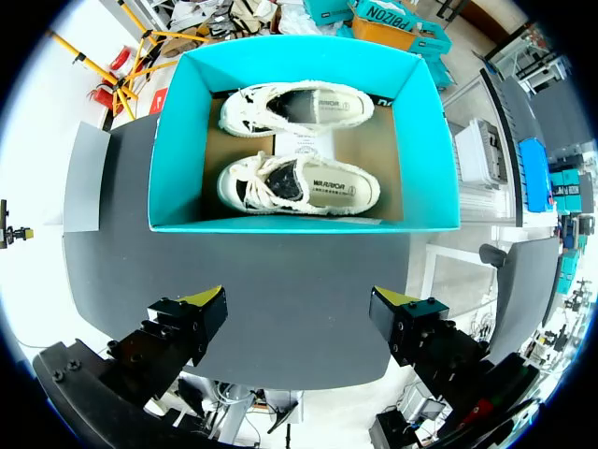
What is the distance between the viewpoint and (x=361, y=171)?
29.1cm

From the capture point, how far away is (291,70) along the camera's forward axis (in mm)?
268

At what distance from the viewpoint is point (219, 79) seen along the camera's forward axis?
0.906ft

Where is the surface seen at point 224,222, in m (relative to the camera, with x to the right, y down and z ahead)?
(-0.101, 0.000, 0.252)

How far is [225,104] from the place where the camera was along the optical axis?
273 mm

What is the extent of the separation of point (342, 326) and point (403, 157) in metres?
0.354

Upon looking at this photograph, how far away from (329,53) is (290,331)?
50.6cm

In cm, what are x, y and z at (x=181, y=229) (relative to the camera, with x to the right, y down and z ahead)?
(-13.2, 0.8, 19.2)

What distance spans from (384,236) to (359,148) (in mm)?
173

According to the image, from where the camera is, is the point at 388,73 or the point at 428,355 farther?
the point at 388,73

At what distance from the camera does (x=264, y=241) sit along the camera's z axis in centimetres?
35.0

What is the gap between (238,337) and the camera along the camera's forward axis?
0.352 metres

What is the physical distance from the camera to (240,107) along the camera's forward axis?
261 millimetres

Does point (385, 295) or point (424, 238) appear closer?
point (385, 295)

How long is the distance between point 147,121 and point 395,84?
1.883ft

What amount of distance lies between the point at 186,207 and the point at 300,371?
415 mm

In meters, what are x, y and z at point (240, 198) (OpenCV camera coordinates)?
(-0.090, -0.035, 0.288)

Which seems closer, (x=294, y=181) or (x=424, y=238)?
(x=294, y=181)

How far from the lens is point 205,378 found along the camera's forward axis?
35.3cm

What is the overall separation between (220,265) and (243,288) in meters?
0.062

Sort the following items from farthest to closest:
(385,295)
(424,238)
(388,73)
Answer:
(424,238), (388,73), (385,295)

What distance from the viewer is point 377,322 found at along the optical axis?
0.104 m

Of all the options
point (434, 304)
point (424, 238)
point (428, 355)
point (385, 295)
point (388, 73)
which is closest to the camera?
point (428, 355)
